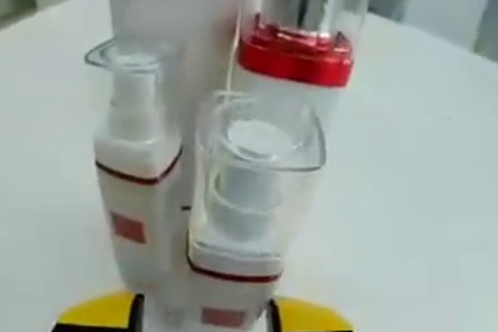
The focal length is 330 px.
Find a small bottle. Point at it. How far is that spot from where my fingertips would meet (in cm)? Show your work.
Where the fingertips would meet: pixel (230, 282), depth ≈ 12.8 cm
Small bottle: pixel (139, 142), depth ≈ 10.6 cm
Forward = object depth - fingertip depth = 10.6 - 12.8 = -2.2 cm
Right of the fingertips ≈ -3.2 cm
Down from the fingertips ≈ -5.7 cm
Distance = sqrt(forward^2 + right^2 + down^2) = sqrt((-2.2)^2 + (-3.2)^2 + (-5.7)^2) = 6.9 cm
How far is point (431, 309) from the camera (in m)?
0.15
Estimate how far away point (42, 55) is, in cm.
38.7
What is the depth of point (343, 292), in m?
0.16
